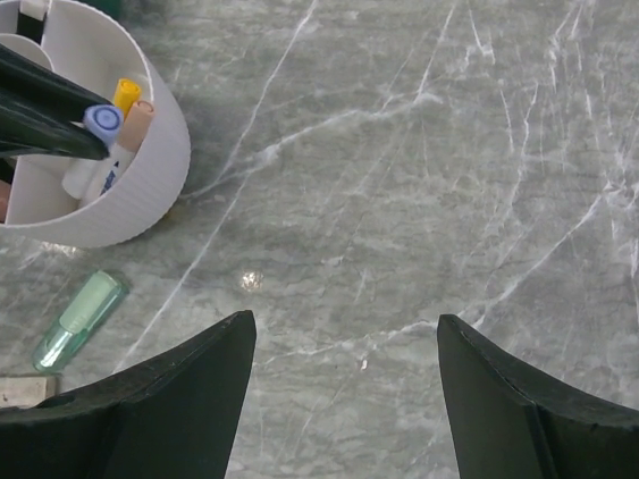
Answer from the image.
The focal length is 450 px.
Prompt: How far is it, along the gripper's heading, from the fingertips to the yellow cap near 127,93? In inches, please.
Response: 5.9

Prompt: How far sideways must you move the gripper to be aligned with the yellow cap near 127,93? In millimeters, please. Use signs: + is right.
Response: -125

